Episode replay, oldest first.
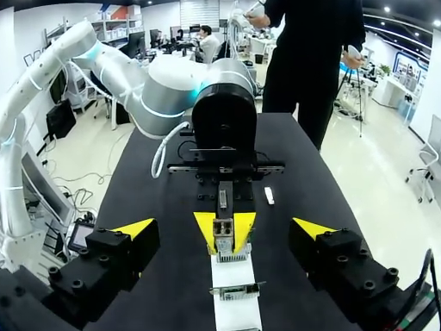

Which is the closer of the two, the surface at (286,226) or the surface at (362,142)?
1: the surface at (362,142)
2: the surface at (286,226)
2

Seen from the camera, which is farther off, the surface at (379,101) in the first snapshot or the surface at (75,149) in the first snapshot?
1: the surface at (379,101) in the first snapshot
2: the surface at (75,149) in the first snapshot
1

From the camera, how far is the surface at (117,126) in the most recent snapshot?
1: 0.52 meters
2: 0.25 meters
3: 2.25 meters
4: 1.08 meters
3

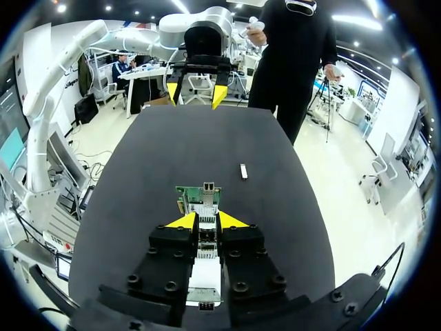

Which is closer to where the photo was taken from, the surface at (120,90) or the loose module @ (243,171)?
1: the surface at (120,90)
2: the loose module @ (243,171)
2

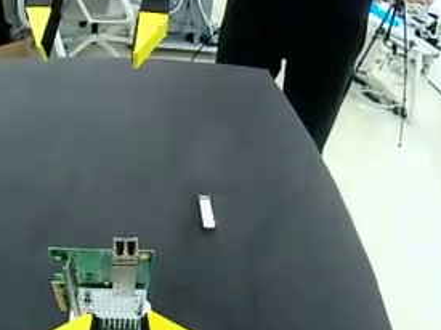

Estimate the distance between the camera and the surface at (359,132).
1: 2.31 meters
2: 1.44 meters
1

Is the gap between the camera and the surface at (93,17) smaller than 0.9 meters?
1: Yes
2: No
2

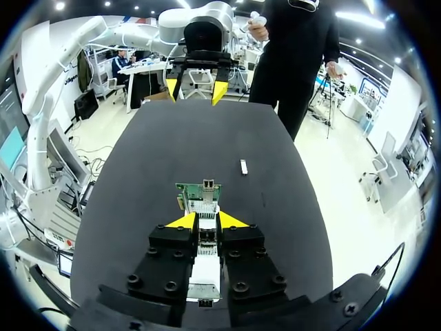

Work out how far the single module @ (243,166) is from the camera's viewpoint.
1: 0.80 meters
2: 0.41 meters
2

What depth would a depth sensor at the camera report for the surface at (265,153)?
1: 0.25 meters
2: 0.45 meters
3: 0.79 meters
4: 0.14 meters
2

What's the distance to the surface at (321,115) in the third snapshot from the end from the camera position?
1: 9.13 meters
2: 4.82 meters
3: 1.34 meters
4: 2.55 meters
4

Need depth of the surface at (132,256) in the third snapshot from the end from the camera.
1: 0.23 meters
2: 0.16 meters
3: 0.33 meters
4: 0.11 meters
1

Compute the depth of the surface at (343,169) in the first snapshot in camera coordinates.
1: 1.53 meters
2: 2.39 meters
1

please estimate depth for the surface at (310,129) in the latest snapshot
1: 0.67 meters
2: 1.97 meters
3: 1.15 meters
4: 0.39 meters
2

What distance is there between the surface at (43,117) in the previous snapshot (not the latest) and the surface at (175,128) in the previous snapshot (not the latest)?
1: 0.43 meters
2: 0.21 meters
2

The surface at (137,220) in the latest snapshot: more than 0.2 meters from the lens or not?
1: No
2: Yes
2

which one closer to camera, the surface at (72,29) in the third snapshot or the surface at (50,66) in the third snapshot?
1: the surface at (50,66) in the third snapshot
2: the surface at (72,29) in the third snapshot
1

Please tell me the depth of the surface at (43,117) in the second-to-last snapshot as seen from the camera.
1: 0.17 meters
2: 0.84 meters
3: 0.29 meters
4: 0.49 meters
4

